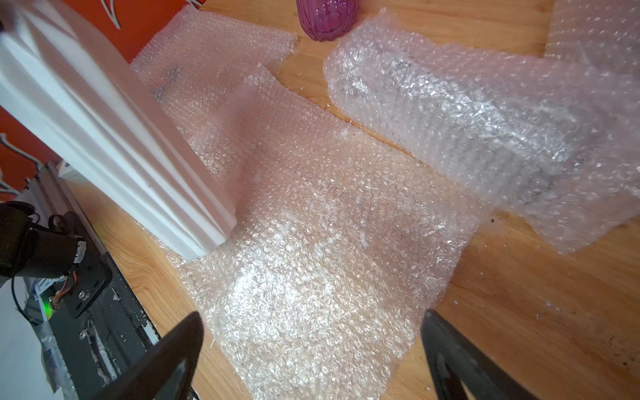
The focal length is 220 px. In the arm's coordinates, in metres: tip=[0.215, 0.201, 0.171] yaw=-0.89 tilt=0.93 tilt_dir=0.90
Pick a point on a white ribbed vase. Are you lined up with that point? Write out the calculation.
White ribbed vase: pixel (103, 114)
Where the gripper would land if lowered straight down: (356, 315)
Error right in the picture ≈ -0.167 m
Error up in the picture ≈ 0.131 m
Picture right, in the arm's axes = (cos(yaw), sin(yaw)) = (cos(-0.89), sin(-0.89)) = (0.629, -0.777)
Picture up, in the arm's axes = (-sin(yaw), cos(yaw)) = (0.777, 0.629)
Move = error right × picture right + error up × picture up = -0.167 × (0.629, -0.777) + 0.131 × (0.777, 0.629) = (-0.003, 0.212) m
Goal = tip + move = (0.215, 0.201) + (-0.003, 0.212) = (0.212, 0.413) m
Length of the move = √((-0.003)² + 0.212²) = 0.212 m
Lined up (within 0.02 m)? 0.212 ≥ 0.02, so no
